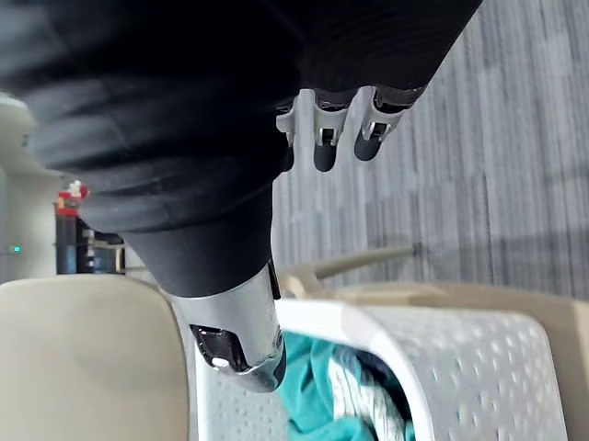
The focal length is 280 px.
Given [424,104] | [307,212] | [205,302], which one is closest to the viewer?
[205,302]

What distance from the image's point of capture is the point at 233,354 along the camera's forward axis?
0.08m

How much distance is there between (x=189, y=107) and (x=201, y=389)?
0.30 m

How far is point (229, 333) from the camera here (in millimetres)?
81

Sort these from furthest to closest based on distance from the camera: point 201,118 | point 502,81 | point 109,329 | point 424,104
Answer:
point 424,104 → point 502,81 → point 109,329 → point 201,118

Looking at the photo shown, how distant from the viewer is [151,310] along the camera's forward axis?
0.36 meters

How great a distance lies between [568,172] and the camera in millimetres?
475

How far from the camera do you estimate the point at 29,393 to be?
334 millimetres

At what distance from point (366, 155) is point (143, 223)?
0.17 metres

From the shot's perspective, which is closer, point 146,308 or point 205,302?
point 205,302

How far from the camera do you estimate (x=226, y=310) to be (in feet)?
0.26

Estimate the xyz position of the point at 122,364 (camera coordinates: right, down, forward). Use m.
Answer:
(-0.213, 0.175, 0.362)

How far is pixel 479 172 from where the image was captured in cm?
59.0

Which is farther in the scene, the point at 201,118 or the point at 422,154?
the point at 422,154

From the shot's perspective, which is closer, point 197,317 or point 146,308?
point 197,317

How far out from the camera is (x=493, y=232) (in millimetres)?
573

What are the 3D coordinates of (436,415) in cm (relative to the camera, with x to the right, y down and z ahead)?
(6.5, 8.1, 12.1)

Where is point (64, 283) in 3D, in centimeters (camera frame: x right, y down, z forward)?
(-27.0, 6.5, 33.8)

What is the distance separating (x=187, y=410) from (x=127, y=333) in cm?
13.0

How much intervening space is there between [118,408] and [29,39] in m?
0.45

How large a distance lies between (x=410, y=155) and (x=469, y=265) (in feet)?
0.99

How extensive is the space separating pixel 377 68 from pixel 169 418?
45.0 cm

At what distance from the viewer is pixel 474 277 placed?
1.982 feet
